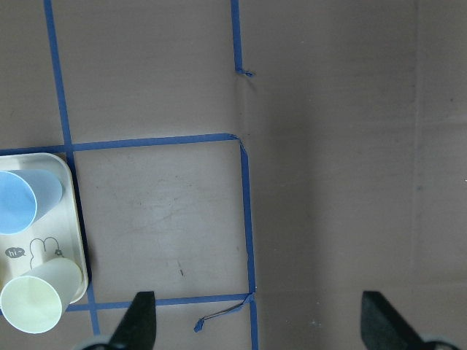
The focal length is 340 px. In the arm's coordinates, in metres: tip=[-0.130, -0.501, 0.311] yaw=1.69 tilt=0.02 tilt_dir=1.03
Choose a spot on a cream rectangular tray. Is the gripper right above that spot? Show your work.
Cream rectangular tray: pixel (52, 237)
Spot straight below the gripper: (242, 188)
Error right in the picture ≈ -0.273 m
Error up in the picture ≈ -0.063 m
Picture right, in the arm's axes = (cos(yaw), sin(yaw)) = (cos(1.69), sin(1.69)) = (-0.119, 0.993)
Picture up, in the arm's axes = (-sin(yaw), cos(yaw)) = (-0.993, -0.119)
Move = error right · picture right + error up · picture up = -0.273 · (-0.119, 0.993) + (-0.063) · (-0.993, -0.119) = (0.095, -0.264) m
New position = tip + move = (-0.130, -0.501) + (0.095, -0.264) = (-0.035, -0.765) m
Distance to move = √(0.095² + (-0.264)²) = 0.281 m
Lined up (within 0.02 m)? 0.281 ≥ 0.02, so no
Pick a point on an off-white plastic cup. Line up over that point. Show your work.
Off-white plastic cup: pixel (36, 298)
Spot straight below the gripper: (242, 188)
Error right in the picture ≈ -0.291 m
Error up in the picture ≈ -0.144 m
Picture right, in the arm's axes = (cos(yaw), sin(yaw)) = (cos(1.69), sin(1.69)) = (-0.119, 0.993)
Picture up, in the arm's axes = (-sin(yaw), cos(yaw)) = (-0.993, -0.119)
Move = error right · picture right + error up · picture up = -0.291 · (-0.119, 0.993) + (-0.144) · (-0.993, -0.119) = (0.178, -0.272) m
New position = tip + move = (-0.130, -0.501) + (0.178, -0.272) = (0.048, -0.773) m
Distance to move = √(0.178² + (-0.272)²) = 0.325 m
Already lined up (within 0.02 m)? 0.325 ≥ 0.02, so no
